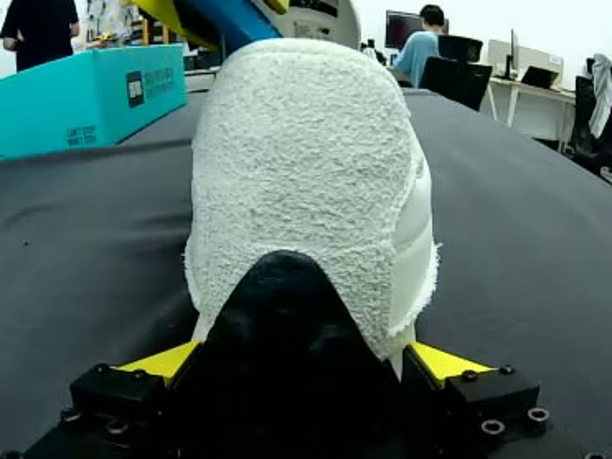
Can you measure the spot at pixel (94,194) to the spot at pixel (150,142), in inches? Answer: 6.4 inches
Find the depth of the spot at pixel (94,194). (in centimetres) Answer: 28.1 centimetres
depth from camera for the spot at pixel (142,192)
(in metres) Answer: 0.283 metres
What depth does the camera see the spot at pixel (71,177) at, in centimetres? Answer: 32.1 centimetres
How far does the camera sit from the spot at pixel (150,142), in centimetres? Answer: 42.1 centimetres
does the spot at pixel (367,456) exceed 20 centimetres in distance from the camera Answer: No
